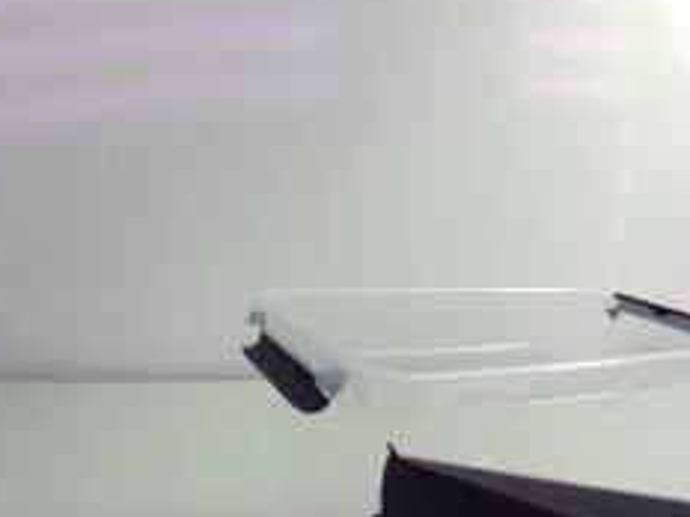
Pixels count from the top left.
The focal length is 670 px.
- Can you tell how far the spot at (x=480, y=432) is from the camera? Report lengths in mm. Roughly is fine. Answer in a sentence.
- That's 276 millimetres.
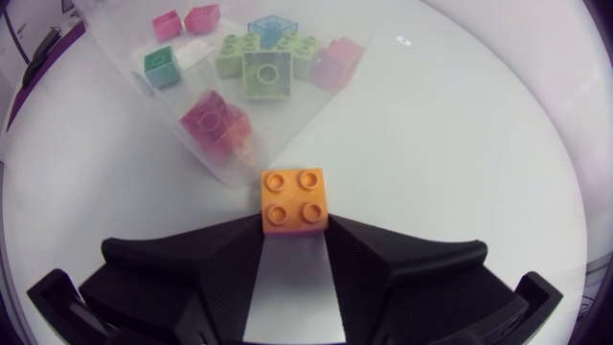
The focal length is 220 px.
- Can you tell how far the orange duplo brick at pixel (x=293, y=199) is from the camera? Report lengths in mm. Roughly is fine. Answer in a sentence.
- That's 97 millimetres.
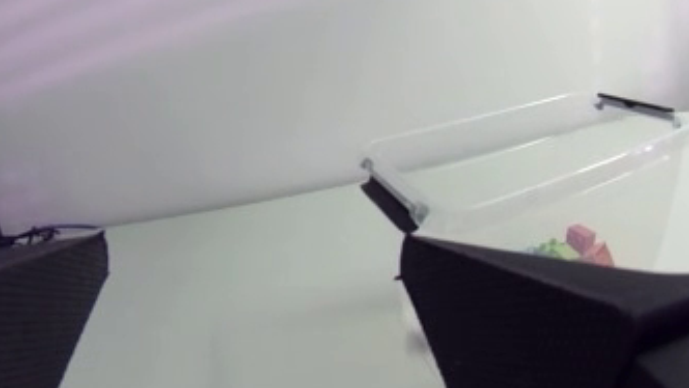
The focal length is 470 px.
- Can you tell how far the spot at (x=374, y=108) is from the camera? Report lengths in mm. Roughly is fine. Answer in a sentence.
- That's 833 millimetres.
